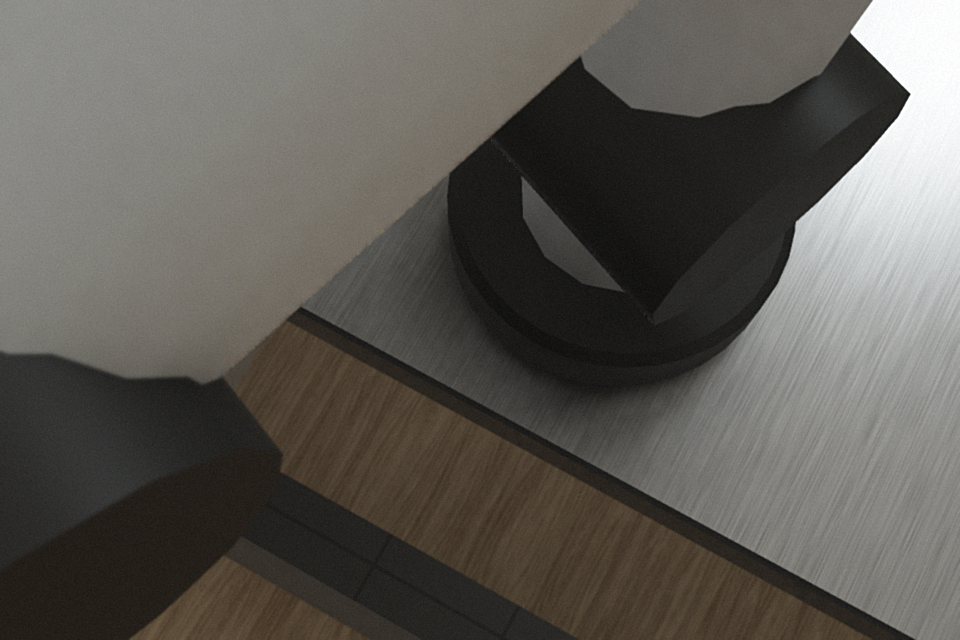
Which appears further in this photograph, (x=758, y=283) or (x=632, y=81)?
(x=758, y=283)

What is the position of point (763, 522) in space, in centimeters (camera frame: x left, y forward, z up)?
(-10.1, 45.9, -7.2)

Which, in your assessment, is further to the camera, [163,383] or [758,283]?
[758,283]

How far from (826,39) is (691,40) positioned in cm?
3.3

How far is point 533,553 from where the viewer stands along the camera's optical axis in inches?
44.45

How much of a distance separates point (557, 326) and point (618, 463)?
59 mm

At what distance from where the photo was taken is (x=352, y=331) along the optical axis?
0.476 m

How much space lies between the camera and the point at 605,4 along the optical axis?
193 millimetres

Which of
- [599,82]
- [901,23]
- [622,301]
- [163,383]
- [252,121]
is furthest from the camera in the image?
[901,23]

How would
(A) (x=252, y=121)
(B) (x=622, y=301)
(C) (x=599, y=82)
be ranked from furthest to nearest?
1. (B) (x=622, y=301)
2. (C) (x=599, y=82)
3. (A) (x=252, y=121)

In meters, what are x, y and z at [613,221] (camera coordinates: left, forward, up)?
(-0.036, 0.345, 0.026)

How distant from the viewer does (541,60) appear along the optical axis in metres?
0.194

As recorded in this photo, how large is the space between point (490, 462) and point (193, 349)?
96.1 centimetres

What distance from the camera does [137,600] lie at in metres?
0.236

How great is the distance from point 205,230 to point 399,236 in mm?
303

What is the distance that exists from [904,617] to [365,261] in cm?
23.1

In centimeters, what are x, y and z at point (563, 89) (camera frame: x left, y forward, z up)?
(-2.2, 34.0, 6.1)

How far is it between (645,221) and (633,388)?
145 millimetres

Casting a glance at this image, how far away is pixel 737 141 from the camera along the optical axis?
322 millimetres

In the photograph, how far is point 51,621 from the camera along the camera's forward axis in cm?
20.7

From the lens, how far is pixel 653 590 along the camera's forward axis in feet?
3.680

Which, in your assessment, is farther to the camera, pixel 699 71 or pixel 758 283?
pixel 758 283

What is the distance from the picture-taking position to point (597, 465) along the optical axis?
0.463 meters
